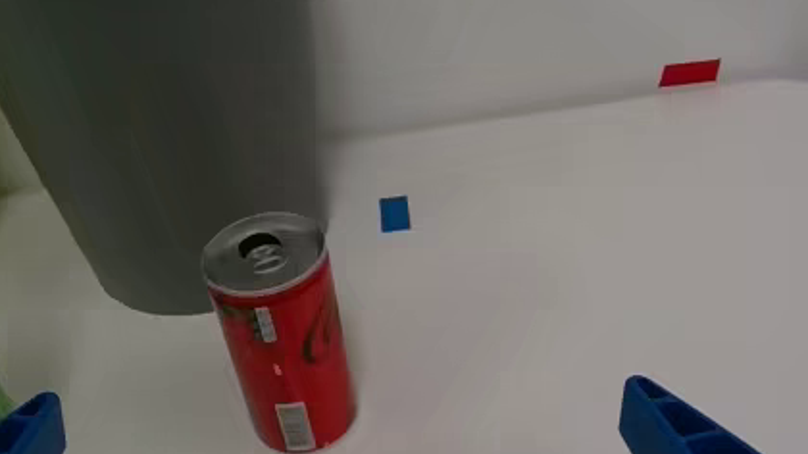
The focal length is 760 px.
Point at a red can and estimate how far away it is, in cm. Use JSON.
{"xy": [283, 333], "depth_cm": 30.2}
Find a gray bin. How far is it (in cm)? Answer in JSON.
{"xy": [145, 83], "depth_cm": 34.8}
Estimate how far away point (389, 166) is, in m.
0.540
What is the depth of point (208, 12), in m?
0.340
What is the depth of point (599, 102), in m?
0.575
